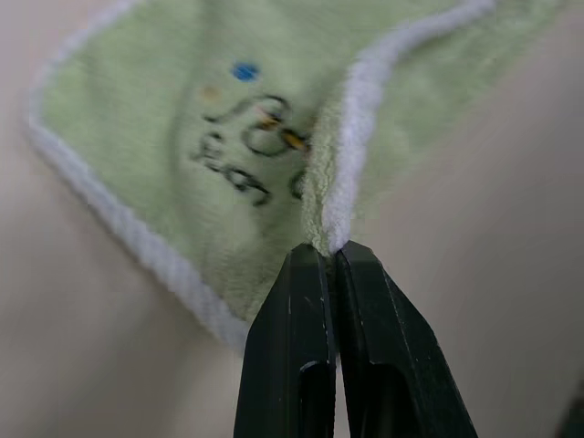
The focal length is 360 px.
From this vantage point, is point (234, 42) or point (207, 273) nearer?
point (207, 273)

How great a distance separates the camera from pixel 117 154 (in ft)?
0.487

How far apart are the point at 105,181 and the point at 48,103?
54 millimetres

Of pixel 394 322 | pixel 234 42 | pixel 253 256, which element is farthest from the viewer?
pixel 234 42

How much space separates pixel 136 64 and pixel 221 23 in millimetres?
44

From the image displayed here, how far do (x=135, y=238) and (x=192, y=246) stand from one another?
0.086 ft

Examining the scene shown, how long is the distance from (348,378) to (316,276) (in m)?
0.021

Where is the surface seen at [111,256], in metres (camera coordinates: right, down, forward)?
(-0.072, 0.015, 0.142)

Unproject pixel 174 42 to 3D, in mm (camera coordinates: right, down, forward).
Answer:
(-55, -84, 167)

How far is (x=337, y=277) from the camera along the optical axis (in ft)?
0.269

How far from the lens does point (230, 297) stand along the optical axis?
0.117m

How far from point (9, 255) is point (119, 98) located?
8.1 centimetres

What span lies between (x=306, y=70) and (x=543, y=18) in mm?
125

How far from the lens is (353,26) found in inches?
6.33

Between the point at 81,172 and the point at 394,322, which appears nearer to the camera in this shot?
the point at 394,322

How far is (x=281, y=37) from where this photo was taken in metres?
0.161

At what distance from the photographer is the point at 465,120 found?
0.158 meters

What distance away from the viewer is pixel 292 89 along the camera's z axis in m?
0.151

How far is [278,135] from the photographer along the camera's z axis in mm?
143

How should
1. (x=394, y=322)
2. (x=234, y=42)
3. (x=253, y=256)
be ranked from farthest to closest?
1. (x=234, y=42)
2. (x=253, y=256)
3. (x=394, y=322)

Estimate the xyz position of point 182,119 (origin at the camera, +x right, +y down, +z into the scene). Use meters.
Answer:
(-0.046, -0.042, 0.150)

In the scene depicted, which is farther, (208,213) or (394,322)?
(208,213)

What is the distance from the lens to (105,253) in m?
0.143
